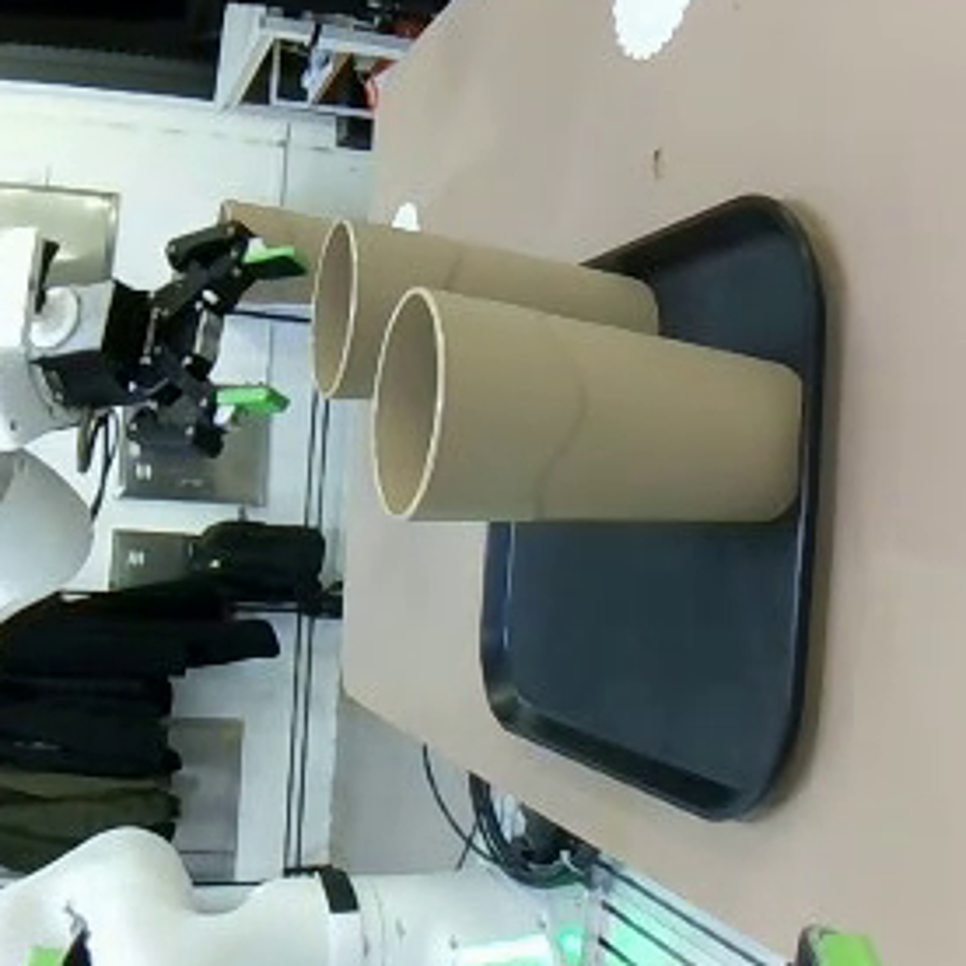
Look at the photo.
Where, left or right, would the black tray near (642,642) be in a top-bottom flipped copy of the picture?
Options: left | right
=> right
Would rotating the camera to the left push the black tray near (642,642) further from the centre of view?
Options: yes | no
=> yes
